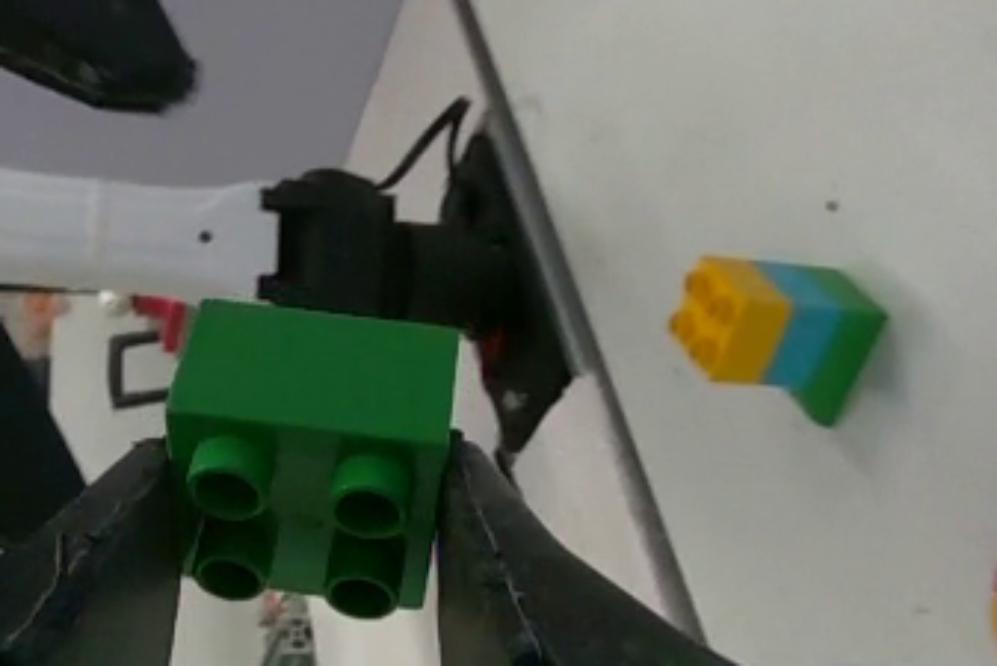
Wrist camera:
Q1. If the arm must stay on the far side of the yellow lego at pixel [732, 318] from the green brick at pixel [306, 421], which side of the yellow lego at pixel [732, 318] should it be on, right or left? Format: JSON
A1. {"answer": "right"}

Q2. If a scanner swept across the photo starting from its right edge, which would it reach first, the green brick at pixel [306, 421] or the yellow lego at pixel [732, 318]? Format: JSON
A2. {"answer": "the yellow lego"}

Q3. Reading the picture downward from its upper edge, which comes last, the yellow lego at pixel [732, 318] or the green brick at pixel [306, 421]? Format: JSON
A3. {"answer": "the green brick"}

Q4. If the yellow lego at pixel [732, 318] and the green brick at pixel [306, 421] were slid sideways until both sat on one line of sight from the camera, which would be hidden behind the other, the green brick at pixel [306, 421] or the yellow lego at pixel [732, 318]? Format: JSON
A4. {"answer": "the yellow lego"}

